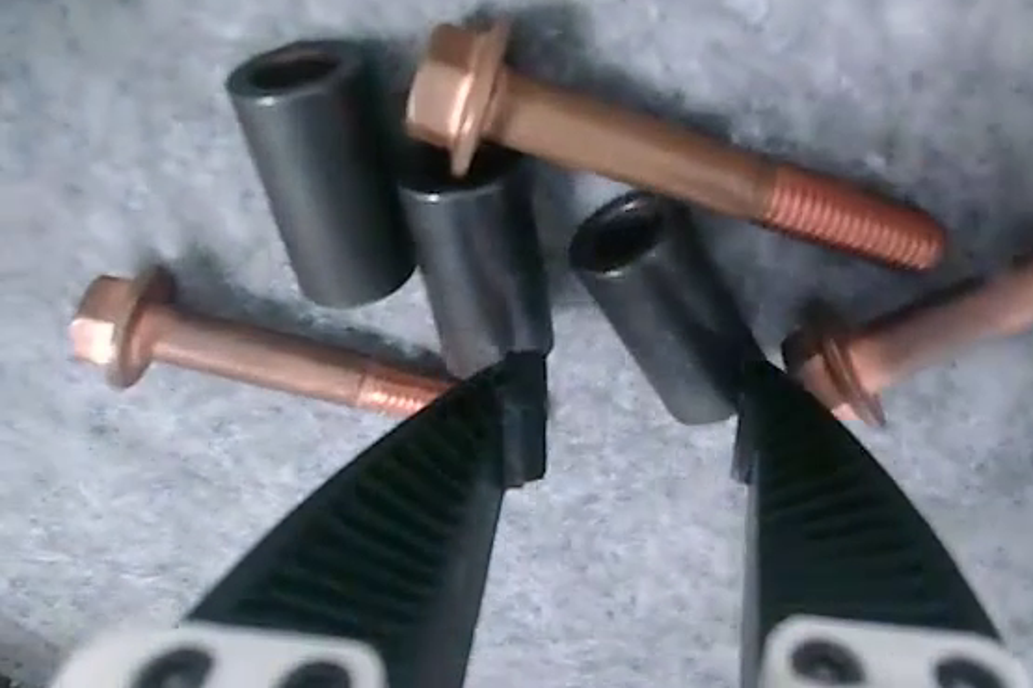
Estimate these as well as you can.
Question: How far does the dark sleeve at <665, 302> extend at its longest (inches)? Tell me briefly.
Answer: 1.4 in, roughly.

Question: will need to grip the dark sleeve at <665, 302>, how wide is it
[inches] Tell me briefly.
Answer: About 0.7 in.

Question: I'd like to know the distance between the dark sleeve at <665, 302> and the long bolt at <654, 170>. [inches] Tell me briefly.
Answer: Just about 0.7 in.

